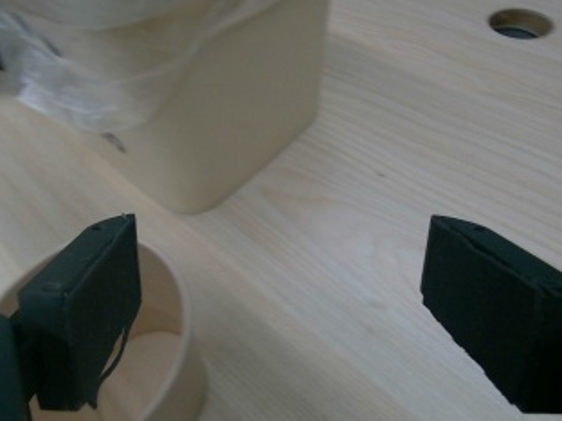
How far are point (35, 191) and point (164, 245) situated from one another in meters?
0.113

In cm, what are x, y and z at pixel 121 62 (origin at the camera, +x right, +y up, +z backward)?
(-6.2, 5.8, -14.7)

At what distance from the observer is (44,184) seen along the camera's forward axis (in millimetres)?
265

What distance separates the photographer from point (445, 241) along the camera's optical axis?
90 millimetres

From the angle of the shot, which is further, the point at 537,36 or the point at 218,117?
the point at 537,36

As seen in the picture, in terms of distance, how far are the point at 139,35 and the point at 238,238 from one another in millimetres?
127

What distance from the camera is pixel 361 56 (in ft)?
1.099

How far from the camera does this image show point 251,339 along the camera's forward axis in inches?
7.81

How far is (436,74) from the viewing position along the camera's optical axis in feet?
1.038

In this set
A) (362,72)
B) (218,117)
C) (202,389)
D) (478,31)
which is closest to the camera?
(202,389)

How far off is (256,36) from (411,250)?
5.55 inches

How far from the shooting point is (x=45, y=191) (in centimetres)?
26.1

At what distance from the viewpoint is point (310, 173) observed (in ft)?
0.857

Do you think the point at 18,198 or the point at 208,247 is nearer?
the point at 208,247

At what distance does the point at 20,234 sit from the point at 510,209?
30.3 centimetres

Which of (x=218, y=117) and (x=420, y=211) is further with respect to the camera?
(x=420, y=211)

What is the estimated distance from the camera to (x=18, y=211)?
25.2cm

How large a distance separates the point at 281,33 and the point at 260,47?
16mm

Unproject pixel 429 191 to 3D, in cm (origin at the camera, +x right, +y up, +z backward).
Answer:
(9.0, 1.2, -24.9)

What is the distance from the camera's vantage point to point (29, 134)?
297 mm

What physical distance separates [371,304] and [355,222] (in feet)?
0.170

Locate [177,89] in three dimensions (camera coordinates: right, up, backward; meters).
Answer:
(-0.045, 0.053, -0.167)

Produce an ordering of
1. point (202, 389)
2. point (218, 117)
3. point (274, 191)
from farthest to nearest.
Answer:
point (274, 191), point (218, 117), point (202, 389)
